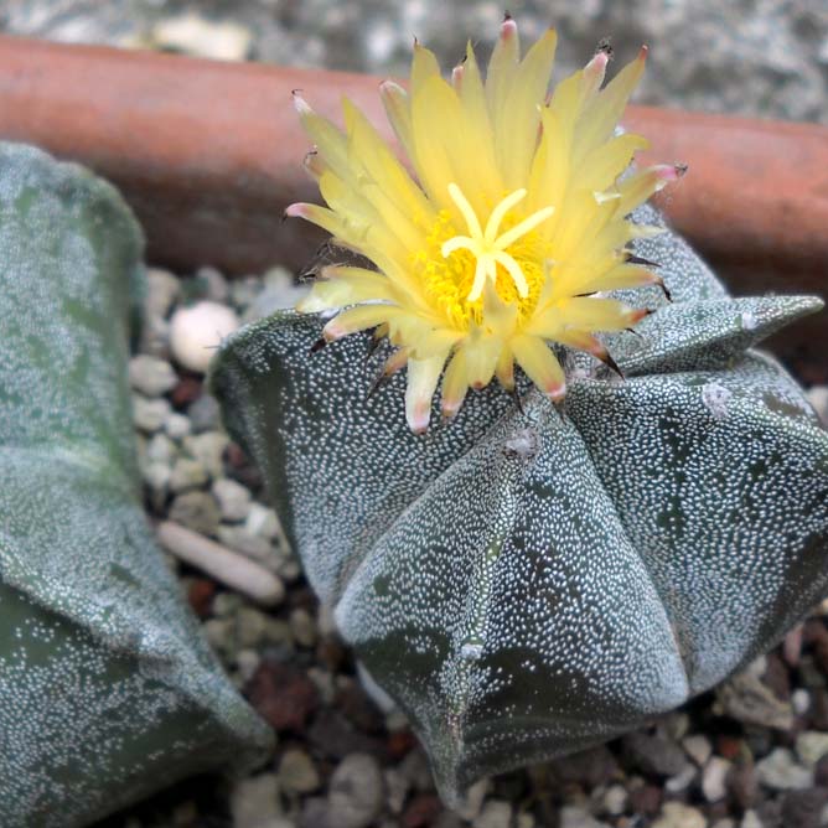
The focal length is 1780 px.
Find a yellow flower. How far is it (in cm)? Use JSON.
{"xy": [481, 221], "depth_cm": 22.7}
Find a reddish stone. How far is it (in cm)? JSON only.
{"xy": [283, 695], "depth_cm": 28.8}
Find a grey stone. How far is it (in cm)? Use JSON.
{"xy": [754, 703], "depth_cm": 28.5}
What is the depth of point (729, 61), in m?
0.349
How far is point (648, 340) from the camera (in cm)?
23.7
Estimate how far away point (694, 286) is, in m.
0.255
